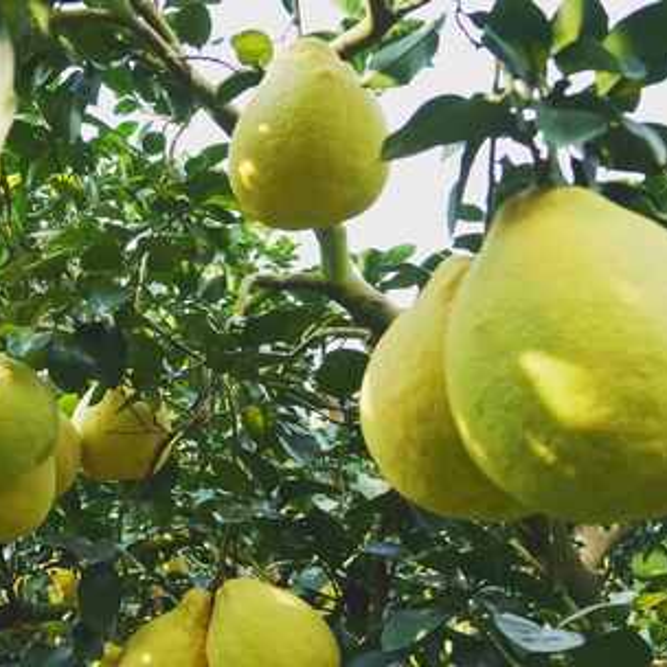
How far away does the large yellow pomelo at x=424, y=411 sit from the point where this was shot?
[1] 1.11 m [2] 0.51 m
Answer: 1
The large yellow pomelo at x=424, y=411 — real length?
[1] 0.11 m [2] 0.17 m [3] 0.25 m
Answer: 2
With the gripper opened to 0.015 m, will the tree branch at x=163, y=58 fit between the fingers?
[1] Yes [2] No
Answer: 2
Based on this photo, what's the distance between the tree branch at x=163, y=58 and the large yellow pomelo at x=424, y=411?
[1] 0.40 m [2] 1.00 m [3] 1.57 m [4] 0.63 m
Answer: 4
